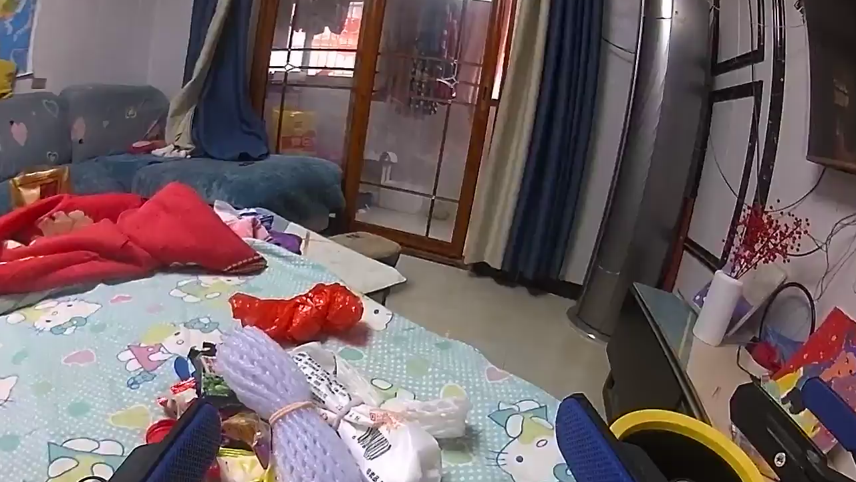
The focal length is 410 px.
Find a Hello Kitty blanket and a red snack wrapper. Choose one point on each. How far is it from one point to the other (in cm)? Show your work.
Hello Kitty blanket: pixel (47, 405), depth ≈ 25.9 cm
Red snack wrapper: pixel (329, 309), depth ≈ 42.9 cm
Offset across the image ≈ 24.9 cm
Depth offset = 42.9 − 25.9 = 17.0 cm
Total distance = √(offset across the image² + depth offset²) = √(24.9² + 17.0²) = 30.1 cm
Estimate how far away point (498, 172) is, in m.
2.018
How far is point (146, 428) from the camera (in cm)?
27.4
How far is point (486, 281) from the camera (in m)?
2.241
